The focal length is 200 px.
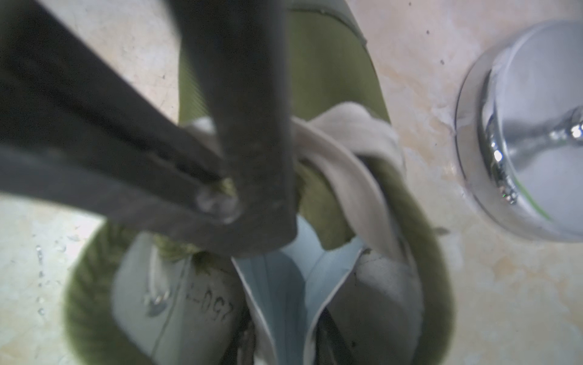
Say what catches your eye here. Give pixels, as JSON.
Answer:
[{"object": "pale blue insole", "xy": [284, 284]}]

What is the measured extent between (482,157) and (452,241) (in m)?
0.059

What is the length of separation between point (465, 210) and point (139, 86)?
0.228 meters

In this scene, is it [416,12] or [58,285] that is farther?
[416,12]

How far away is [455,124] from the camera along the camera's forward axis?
0.147m

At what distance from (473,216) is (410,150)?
64 mm

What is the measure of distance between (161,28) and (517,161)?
0.237 metres

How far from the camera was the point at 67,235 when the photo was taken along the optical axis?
0.114 metres

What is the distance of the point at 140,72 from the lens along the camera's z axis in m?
0.123

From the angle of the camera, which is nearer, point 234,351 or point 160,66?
point 234,351

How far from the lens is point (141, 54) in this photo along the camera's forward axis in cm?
12.4

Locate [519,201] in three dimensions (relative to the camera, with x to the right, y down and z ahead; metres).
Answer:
(0.147, 0.006, 0.129)

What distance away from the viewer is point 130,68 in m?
0.123

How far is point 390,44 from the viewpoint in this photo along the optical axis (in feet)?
0.473

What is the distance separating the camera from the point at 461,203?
0.474 ft

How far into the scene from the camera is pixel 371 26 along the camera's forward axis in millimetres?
143

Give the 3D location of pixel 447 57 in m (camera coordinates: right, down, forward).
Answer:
(0.116, -0.091, 0.149)

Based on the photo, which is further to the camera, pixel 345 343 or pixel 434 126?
pixel 434 126
